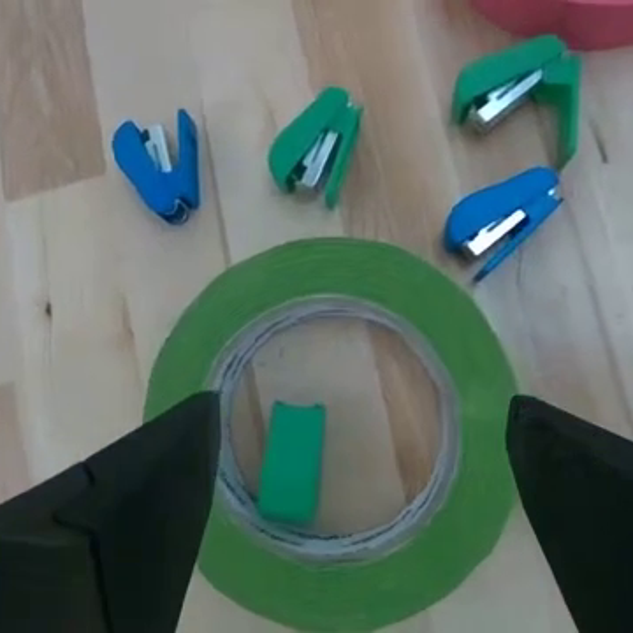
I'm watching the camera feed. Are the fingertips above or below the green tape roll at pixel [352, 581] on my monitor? Above
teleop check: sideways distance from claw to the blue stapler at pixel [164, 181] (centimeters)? 6.4cm left
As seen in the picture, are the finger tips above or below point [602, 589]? Above
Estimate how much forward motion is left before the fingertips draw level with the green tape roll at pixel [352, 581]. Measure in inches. Approximately 1.5in
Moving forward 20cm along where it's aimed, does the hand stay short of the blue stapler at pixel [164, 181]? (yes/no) No
